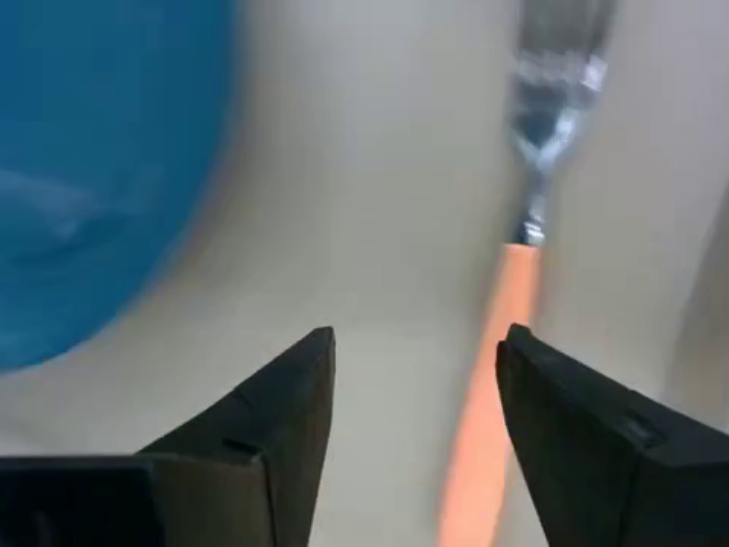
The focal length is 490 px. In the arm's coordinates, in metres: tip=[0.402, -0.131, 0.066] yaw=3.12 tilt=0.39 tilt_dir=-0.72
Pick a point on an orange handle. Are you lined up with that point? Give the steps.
Orange handle: pixel (482, 447)
Spot straight below the gripper: (471, 301)
Error right in the image ≈ 0.006 m
Error up in the image ≈ -0.051 m
Image right, in the arm's axes = (cos(yaw), sin(yaw)) = (cos(3.12), sin(3.12)) = (-1.000, 0.022)
Image up, in the arm's axes = (-sin(yaw), cos(yaw)) = (-0.022, -1.000)
Move = error right × image right + error up × image up = 0.006 × (-1.000, 0.022) + (-0.051) × (-0.022, -1.000) = (-0.005, 0.051) m
Goal = tip + move = (0.402, -0.131) + (-0.005, 0.051) = (0.397, -0.080) m
Distance to move = √((-0.005)² + 0.051²) = 0.051 m
Lined up (within 0.02 m)? 0.051 ≥ 0.02, so no
